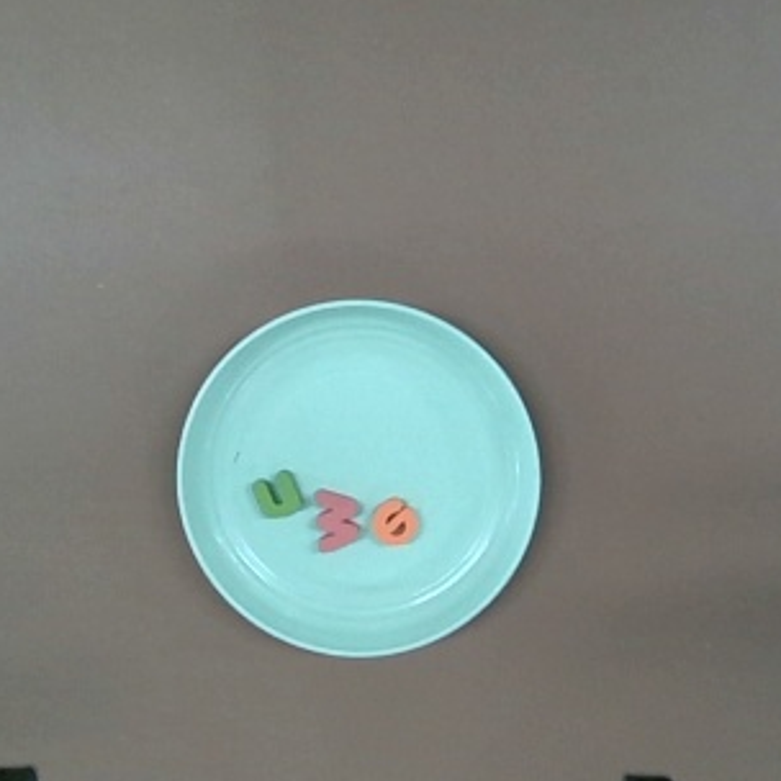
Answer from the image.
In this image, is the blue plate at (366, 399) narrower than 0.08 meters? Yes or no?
No.
